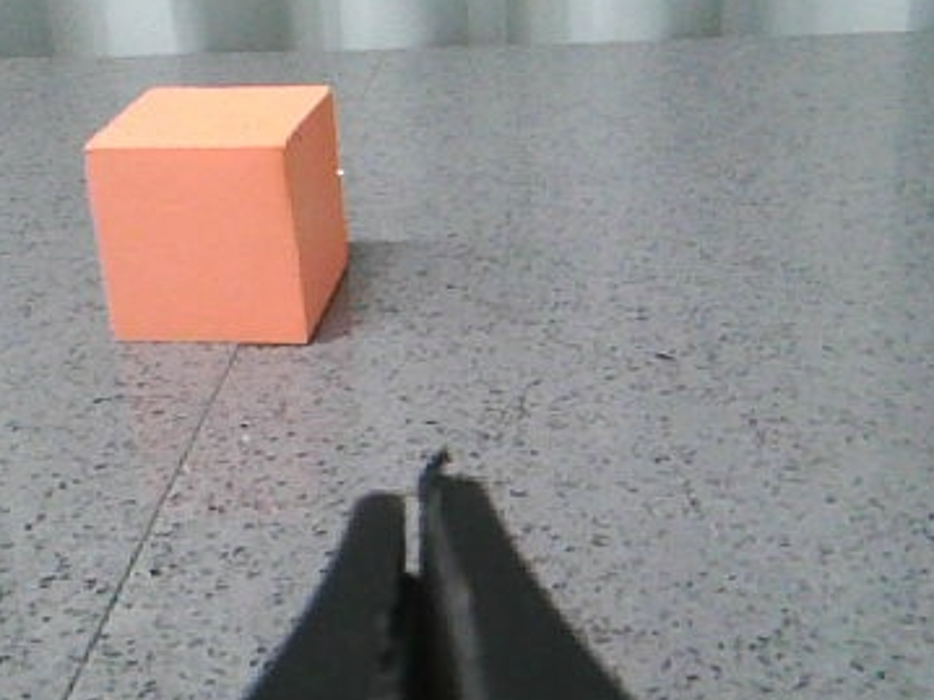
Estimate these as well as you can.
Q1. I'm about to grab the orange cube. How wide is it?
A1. 7.9 cm

